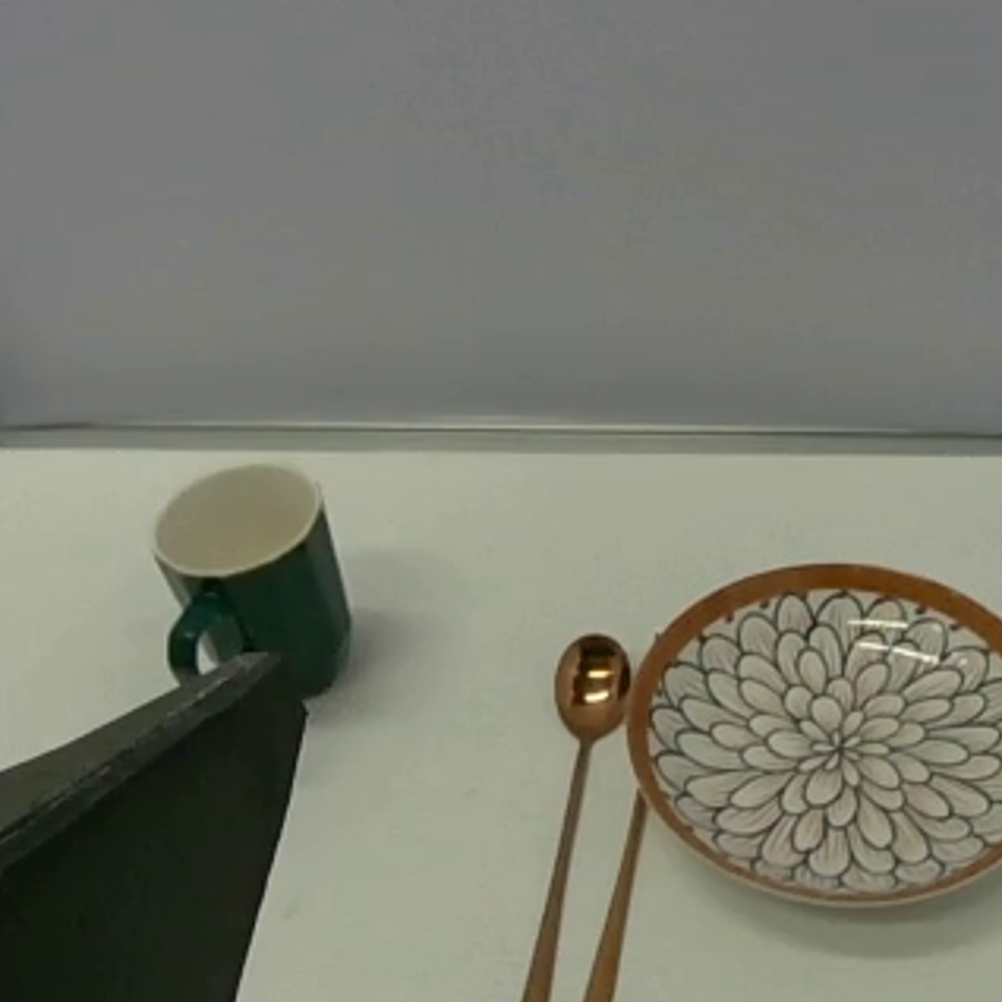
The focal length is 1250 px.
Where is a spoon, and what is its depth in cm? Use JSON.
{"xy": [590, 685], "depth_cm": 63.1}
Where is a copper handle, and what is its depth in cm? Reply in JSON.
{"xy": [597, 1000], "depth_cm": 52.0}
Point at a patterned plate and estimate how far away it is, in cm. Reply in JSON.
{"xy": [836, 713], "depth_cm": 62.0}
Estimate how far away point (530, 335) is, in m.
0.81
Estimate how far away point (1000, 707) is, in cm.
61.1
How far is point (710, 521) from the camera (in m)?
0.75
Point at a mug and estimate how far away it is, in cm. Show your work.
Position in the image: (241, 543)
Opposite edges: (179, 593), (338, 573)
Size in pixels = √((338 − 179)² + (593 − 573)²) = 160 px
True size ≈ 7.7 cm
Distance from the camera = focal length × true size ÷ size in pixels = 1250 × 7.7 ÷ 160 = 60.2 cm
